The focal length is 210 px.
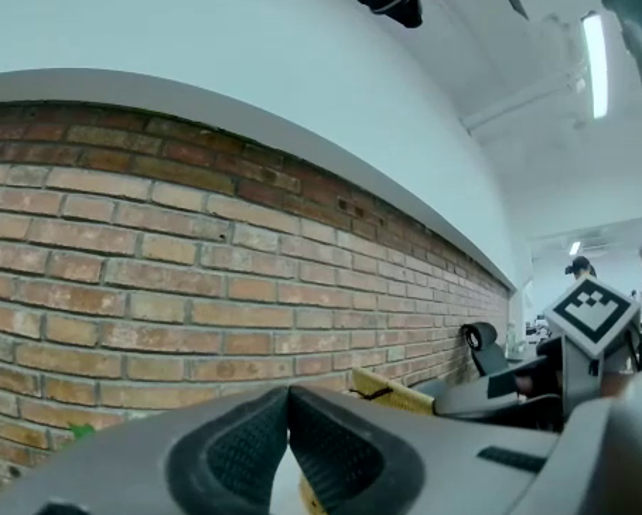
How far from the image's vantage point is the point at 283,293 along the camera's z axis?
1.570 feet

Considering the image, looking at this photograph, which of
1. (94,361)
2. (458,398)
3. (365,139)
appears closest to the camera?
(458,398)

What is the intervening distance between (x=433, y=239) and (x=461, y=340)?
625 mm

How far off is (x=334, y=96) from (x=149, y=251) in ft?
1.925

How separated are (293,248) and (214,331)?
26.8 centimetres

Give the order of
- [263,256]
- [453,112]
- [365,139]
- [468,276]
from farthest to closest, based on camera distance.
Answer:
1. [453,112]
2. [468,276]
3. [365,139]
4. [263,256]

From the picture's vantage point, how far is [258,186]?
495 millimetres

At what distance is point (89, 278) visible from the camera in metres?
0.245

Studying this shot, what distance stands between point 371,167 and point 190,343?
0.595 m

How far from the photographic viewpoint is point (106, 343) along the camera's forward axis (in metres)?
0.240

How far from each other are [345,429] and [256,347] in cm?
39.9

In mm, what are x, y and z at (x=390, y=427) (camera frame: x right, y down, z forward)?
(28, 60, 62)

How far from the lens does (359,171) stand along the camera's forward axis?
58.2 cm

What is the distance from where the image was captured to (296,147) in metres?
0.494

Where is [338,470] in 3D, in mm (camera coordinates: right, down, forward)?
(11, 83, 61)

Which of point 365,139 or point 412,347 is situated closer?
point 365,139

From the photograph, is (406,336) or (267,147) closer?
(267,147)

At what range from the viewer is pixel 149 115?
356 mm

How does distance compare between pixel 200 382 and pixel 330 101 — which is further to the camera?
pixel 330 101

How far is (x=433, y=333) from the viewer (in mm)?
889

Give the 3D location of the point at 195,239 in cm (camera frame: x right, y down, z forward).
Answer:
(-24.8, -4.1, 38.4)

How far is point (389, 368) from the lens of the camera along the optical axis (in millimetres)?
666

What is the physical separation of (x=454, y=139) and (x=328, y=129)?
1260mm
